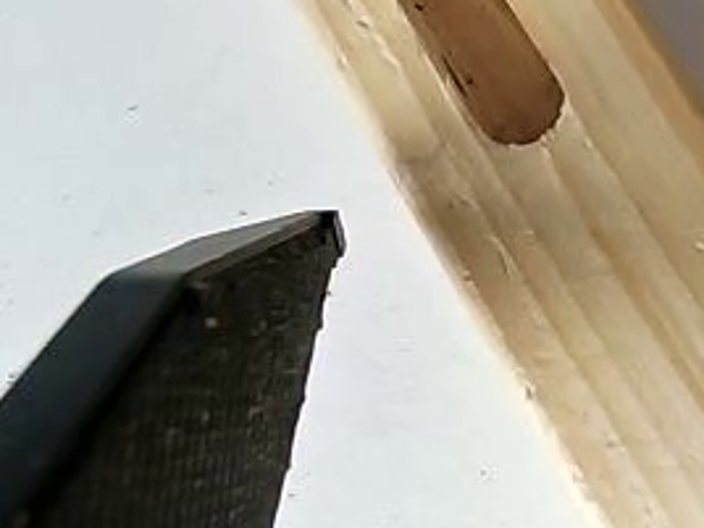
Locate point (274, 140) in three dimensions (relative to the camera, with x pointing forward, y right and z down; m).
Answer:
(0.120, -0.011, -0.018)

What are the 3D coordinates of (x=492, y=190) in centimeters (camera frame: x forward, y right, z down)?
(10.1, 1.8, -0.9)

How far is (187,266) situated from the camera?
0.080 m

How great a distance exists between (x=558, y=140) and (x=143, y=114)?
63 millimetres

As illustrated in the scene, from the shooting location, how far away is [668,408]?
93 mm

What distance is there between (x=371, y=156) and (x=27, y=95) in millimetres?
53

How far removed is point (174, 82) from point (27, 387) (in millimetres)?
67

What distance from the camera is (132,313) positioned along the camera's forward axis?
73 millimetres

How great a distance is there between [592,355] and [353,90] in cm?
4.8

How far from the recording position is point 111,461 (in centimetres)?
6.6

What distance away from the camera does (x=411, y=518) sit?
11.0 cm

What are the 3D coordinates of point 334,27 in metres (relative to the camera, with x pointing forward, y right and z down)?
(0.111, -0.003, -0.032)

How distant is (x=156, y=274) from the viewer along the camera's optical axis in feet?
0.256

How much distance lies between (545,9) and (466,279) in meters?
0.037

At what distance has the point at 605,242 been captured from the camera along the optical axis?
0.095m

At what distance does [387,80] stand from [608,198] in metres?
0.034

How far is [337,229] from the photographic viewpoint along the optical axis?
107 mm

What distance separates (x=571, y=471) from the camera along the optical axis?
0.102 metres
